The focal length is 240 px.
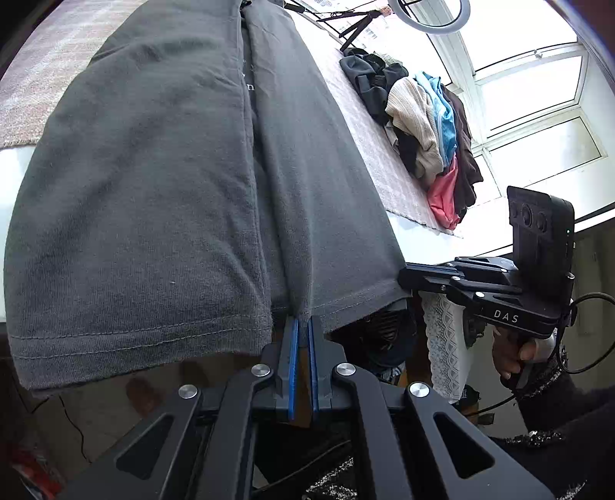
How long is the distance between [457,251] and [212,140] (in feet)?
2.163

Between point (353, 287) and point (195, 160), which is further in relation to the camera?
point (353, 287)

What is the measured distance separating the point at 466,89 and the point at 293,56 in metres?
1.159

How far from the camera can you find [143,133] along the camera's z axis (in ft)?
0.269

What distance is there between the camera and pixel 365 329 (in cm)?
76.1

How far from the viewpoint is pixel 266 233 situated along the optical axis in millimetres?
123

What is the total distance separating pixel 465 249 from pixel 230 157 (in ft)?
2.810

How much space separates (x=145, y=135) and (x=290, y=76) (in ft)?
0.533

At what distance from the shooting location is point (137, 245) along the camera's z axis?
0.246 ft

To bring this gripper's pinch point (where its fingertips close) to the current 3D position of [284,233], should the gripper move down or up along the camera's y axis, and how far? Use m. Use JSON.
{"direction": "up", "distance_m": 0.048}

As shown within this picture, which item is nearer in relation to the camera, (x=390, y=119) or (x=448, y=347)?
(x=390, y=119)

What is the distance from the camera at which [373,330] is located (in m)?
0.768

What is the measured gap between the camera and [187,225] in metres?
0.092

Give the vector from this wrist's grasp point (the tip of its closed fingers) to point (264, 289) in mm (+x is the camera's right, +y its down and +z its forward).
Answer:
(-18, -20, -17)

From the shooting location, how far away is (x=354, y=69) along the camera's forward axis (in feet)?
1.216

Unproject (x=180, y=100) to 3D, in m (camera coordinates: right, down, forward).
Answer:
(-0.070, -0.090, 0.099)

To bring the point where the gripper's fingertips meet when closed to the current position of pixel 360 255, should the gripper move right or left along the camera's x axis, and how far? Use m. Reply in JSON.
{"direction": "right", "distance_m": 0.043}

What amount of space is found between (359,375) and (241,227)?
82 millimetres

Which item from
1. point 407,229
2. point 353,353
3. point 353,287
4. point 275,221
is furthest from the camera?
point 353,353

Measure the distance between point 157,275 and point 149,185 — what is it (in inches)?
1.53

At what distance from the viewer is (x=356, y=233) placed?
176 mm

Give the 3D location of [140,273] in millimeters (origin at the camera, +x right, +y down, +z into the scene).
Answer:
(-62, 6, 74)

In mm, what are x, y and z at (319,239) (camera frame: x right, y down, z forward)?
(10, -12, 148)

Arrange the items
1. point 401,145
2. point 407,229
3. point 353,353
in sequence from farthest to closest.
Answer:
point 353,353
point 401,145
point 407,229

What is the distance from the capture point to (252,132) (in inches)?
5.07

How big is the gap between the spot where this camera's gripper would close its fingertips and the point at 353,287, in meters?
0.048
